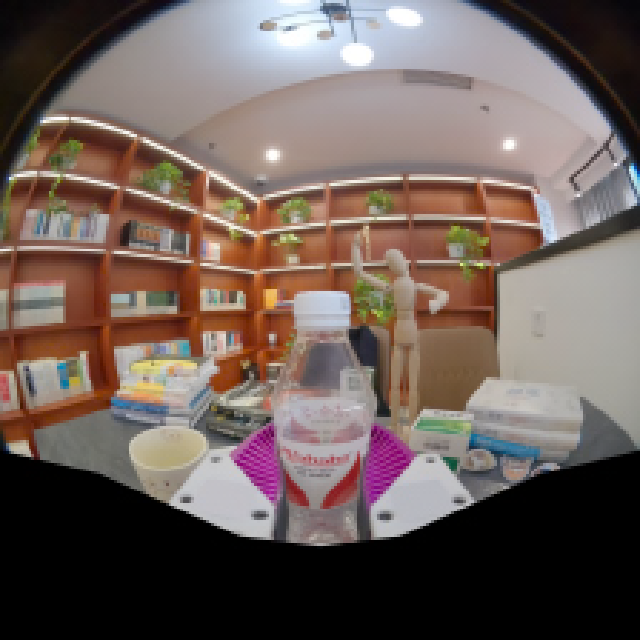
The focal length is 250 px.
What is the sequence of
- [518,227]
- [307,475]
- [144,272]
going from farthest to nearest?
1. [518,227]
2. [144,272]
3. [307,475]

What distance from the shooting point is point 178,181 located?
1.429 metres

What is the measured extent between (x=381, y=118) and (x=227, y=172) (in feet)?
4.995

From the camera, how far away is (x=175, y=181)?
4.623ft

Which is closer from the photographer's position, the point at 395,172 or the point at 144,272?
the point at 144,272

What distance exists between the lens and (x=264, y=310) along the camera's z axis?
100.01 inches

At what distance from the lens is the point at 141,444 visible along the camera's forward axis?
7.25 inches

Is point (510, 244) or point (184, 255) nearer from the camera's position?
point (184, 255)

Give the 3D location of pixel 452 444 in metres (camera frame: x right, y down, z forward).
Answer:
(0.172, 0.163, 0.262)

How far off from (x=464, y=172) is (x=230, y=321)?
282.8cm

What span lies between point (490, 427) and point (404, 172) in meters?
2.396

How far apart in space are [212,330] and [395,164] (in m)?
2.394

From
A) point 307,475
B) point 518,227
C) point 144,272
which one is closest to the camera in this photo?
point 307,475

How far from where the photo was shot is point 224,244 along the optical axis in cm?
230.2

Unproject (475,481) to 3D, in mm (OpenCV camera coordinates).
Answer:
(215, 225, 235)

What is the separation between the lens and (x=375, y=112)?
1337mm

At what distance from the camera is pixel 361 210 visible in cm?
228.2

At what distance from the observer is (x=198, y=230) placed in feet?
5.664

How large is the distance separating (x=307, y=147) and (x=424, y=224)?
1.291 m

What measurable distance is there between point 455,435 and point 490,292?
84.72 inches

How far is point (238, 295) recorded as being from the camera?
244.0cm

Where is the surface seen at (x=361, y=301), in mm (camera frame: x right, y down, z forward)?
(351, -154, 2145)
